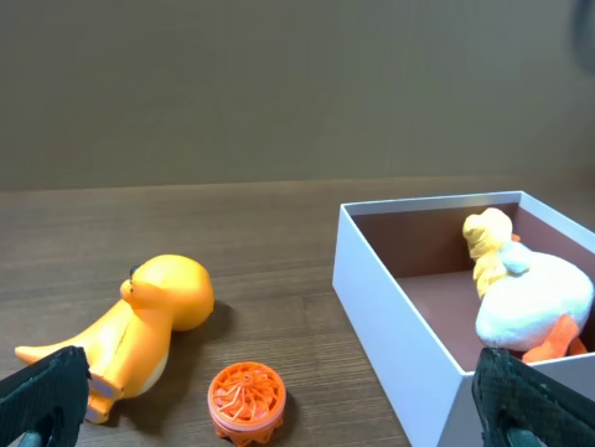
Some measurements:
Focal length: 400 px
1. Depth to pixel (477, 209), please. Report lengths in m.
The camera is separated from pixel (477, 209) by 0.40 metres.
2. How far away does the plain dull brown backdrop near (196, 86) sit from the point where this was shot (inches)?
The camera sees the plain dull brown backdrop near (196, 86) at a depth of 22 inches.
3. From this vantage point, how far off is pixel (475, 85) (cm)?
The depth of pixel (475, 85) is 62 centimetres.
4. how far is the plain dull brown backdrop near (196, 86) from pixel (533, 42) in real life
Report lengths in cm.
The distance of pixel (533, 42) from the plain dull brown backdrop near (196, 86) is about 50 centimetres.
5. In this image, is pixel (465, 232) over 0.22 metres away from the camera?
Yes
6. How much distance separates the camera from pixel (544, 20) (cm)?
Pixel (544, 20) is at a depth of 59 centimetres.
